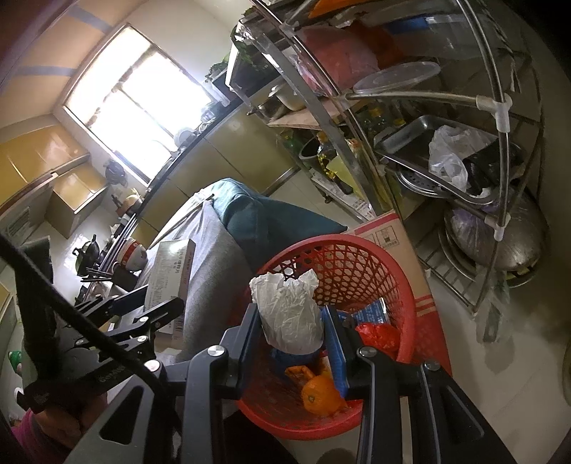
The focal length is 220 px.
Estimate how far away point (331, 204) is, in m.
1.228
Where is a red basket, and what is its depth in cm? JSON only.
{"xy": [400, 286], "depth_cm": 18.1}
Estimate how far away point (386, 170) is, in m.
0.432
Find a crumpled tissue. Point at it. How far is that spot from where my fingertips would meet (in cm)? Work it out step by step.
Where the fingertips would meet: at (290, 312), depth ≈ 12.9 cm
Crumpled tissue: at (289, 314), depth ≈ 10.9 cm
Ahead = object depth - fingertip depth = 10.9 - 12.9 = -2.0 cm
Right of the fingertips ≈ -0.1 cm
Down from the fingertips ≈ -0.4 cm
Total distance = sqrt(ahead^2 + right^2 + down^2) = sqrt((-2.0)^2 + (-0.1)^2 + (-0.4)^2) = 2.0 cm
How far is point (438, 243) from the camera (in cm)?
64.6
